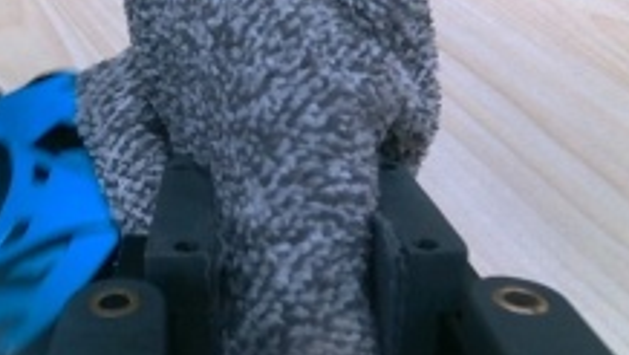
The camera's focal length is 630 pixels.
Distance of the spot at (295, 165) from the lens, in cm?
8.8 cm
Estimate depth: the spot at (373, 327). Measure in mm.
84 mm
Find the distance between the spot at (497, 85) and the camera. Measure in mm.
241 mm
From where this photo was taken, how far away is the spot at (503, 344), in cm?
6.8 cm
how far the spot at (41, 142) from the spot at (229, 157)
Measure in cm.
5.3 cm
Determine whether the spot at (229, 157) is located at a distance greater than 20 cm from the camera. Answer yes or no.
No
